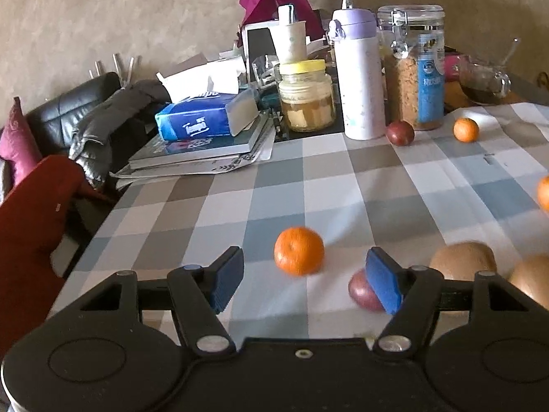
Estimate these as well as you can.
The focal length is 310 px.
Q1. Towing the white bottle at pixel 358,73 and the dark plum away from the lens together, is the dark plum the trailing one?
A1. Yes.

Q2. Would the white bottle at pixel 358,73 sit on the right once the photo is rotated through 180 degrees?
A2. No.

Q3. From the point of view of a person staring straight into this camera, is the white bottle at pixel 358,73 toward their right or left?
A3. Left.

Q4. Sweeping sideways from the photo's centre, which direction gets you to the dark plum before you hit the edge, left or right?
A4. Right.

